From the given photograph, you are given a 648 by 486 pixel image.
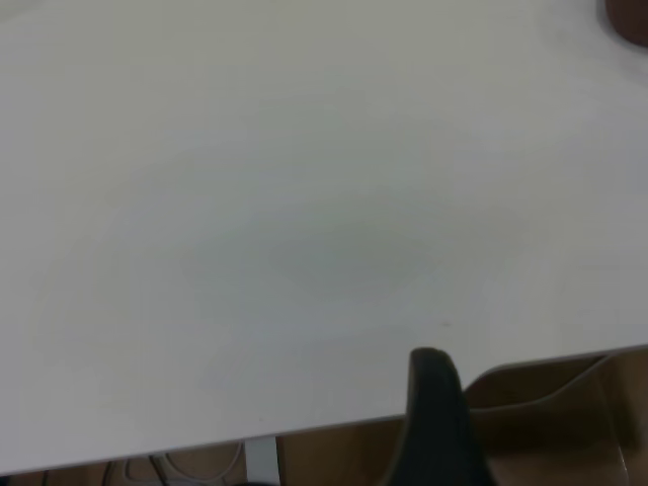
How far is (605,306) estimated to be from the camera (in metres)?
0.475

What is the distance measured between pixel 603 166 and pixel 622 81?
0.281 ft

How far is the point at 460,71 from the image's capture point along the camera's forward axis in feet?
1.846

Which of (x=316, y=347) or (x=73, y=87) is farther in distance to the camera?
(x=73, y=87)

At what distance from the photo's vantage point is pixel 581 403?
53.96 inches

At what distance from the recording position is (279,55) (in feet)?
1.937

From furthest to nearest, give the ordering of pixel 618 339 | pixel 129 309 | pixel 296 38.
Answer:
pixel 296 38
pixel 129 309
pixel 618 339

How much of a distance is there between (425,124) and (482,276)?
14.8 cm

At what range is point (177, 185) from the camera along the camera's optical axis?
0.552 meters

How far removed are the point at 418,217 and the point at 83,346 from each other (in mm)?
294

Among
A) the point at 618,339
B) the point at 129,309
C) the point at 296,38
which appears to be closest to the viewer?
the point at 618,339

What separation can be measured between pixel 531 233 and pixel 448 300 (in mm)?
88

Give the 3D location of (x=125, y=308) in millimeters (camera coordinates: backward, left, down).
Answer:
(-516, 170, 48)

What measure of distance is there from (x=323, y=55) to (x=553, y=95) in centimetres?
21.0

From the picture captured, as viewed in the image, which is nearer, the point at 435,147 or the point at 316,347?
the point at 316,347

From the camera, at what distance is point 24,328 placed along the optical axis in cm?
51.9

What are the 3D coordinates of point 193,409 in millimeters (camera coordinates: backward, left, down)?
(-481, 106, 123)

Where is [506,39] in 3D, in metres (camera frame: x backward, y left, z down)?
(-0.569, -0.160, -0.192)

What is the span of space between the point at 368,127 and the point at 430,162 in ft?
0.216

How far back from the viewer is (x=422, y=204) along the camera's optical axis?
521 millimetres

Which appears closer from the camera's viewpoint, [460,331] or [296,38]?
[460,331]

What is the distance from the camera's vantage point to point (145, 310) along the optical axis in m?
0.514

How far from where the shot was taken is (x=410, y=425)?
99mm
